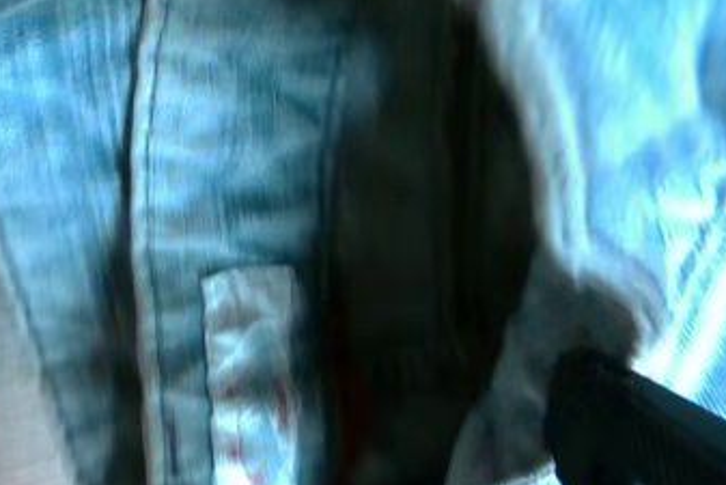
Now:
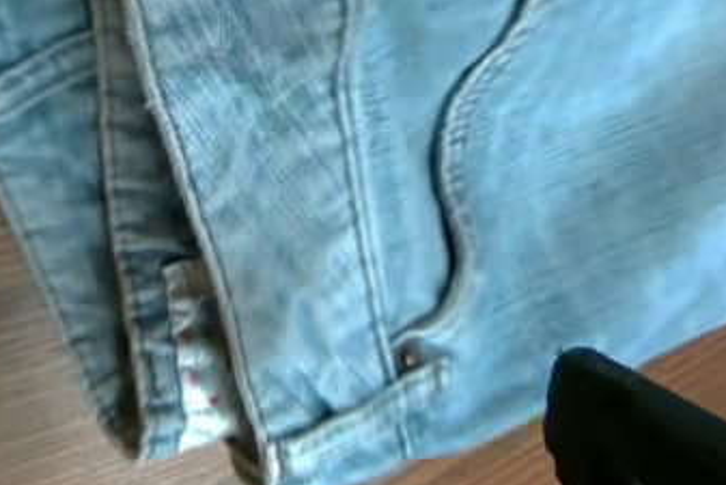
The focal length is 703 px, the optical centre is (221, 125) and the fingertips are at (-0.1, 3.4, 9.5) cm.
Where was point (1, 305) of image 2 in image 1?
out of view
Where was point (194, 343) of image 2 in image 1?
[237, 398]
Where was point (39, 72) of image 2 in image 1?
out of view
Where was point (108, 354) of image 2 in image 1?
[97, 393]
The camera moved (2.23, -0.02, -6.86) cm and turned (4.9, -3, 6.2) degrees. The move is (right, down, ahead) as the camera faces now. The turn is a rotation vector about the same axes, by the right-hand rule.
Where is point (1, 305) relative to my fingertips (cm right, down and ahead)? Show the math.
Same point in image 1: out of view, so can't triangulate
Estimated depth ≈ 20.0 cm
Right of the camera = (x - centre x) × depth / focal length = (1 - 221) × 20.0 / 703 = -6.3 cm
Down from the camera = (y - centre y) × depth / focal length = (305 - 125) × 20.0 / 703 = 5.1 cm
Offset = (right, down, depth) - fingertips = (-6.3, 5.1, 20.0) - (-0.1, 3.4, 9.5) = (-6.2, 1.7, 10.5) cm
Would the fingertips close on that exact spot? no
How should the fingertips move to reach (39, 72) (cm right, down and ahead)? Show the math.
Same point in image 1: out of view, so can't triangulate
Estimated depth ≈ 18.6 cm
Right of the camera = (x - centre x) × depth / focal length = (39 - 221) × 18.6 / 703 = -4.8 cm
Down from the camera = (y - centre y) × depth / focal length = (72 - 125) × 18.6 / 703 = -1.4 cm
Offset = (right, down, depth) - fingertips = (-4.8, -1.4, 18.6) - (-0.1, 3.4, 9.5) = (-4.7, -4.8, 9.1) cm
Would the fingertips close on that exact spot? no
